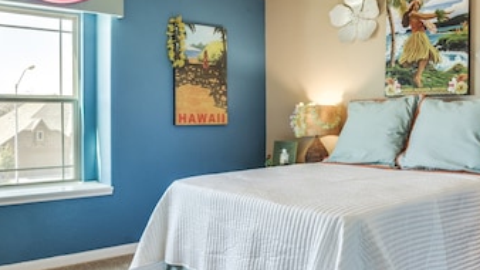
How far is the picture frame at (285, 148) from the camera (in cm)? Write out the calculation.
Edges: (271, 152), (297, 152)
True size ≈ 23.0 cm
Apparent size = 297 − 271 = 26 px
Focal length ≈ 450 px
Distance = focal length × true size ÷ apparent size = 450 × 23.0 ÷ 26 = 398.1 cm
